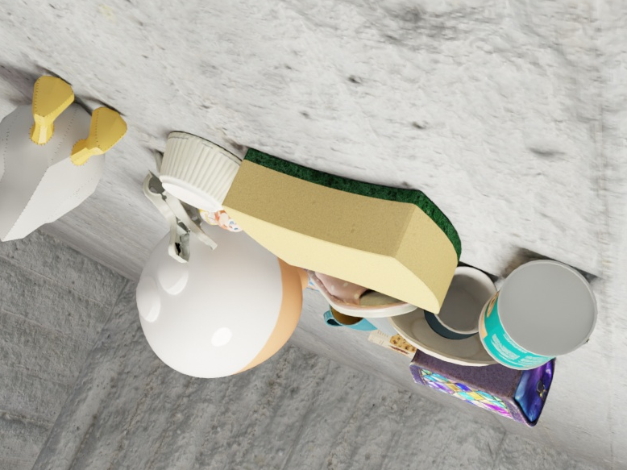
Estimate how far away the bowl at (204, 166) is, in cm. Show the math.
Edges: (162, 157), (231, 186)
Physical span ≈ 9.4 cm
Apparent span = √((231 - 162)² + (186 - 157)²) = 75 px
Focal length ≈ 740 px
Distance from the camera = focal length × physical span / apparent span = 740 × 9.4 / 75 = 92.7 cm
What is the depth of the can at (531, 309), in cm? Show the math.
Edges: (480, 314), (597, 313)
Physical span ≈ 13.0 cm
Apparent span = √((597 - 480)² + (314 - 313)²) = 117 px
Distance from the camera = focal length × physical span / apparent span = 740 × 13.0 / 117 = 82.2 cm
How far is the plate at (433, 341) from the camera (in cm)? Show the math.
Edges: (391, 317), (496, 363)
Physical span ≈ 16.0 cm
Apparent span = √((496 - 391)² + (363 - 317)²) = 115 px
Distance from the camera = focal length × physical span / apparent span = 740 × 16.0 / 115 = 103.0 cm
